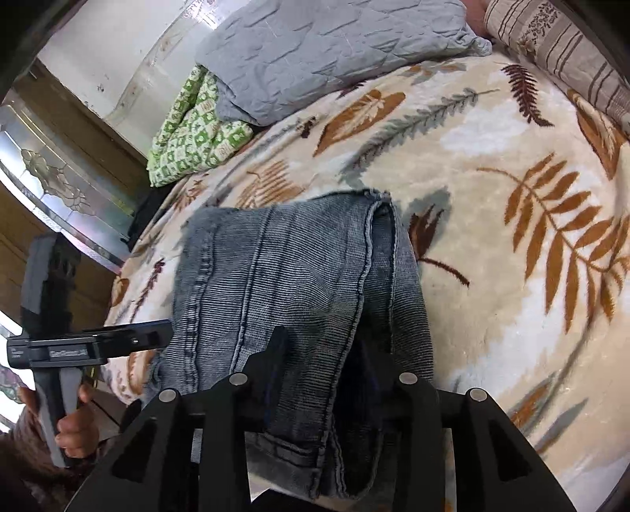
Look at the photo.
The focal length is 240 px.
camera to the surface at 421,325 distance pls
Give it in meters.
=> The surface at 421,325 sits about 0.116 meters away.
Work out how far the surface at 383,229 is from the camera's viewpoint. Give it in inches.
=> I'd estimate 5.4 inches.
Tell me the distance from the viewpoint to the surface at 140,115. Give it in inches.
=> About 30.1 inches.
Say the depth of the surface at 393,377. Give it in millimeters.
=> About 76 millimeters.
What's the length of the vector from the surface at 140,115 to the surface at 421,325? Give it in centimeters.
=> About 138.6 centimeters.
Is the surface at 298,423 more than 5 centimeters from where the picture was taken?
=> yes
